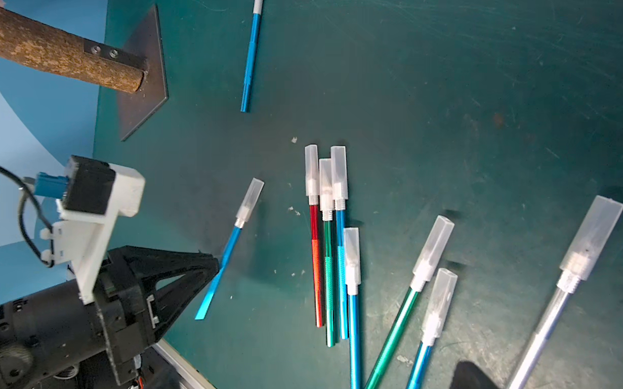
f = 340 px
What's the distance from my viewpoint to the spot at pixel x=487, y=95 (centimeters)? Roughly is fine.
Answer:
~21 cm
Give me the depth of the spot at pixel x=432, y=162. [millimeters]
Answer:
~233 mm
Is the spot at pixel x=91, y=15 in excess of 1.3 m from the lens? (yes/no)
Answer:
No
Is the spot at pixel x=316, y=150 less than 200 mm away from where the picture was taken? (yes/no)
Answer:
No
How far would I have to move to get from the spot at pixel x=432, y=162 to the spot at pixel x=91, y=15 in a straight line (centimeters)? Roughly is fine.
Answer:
~65 cm
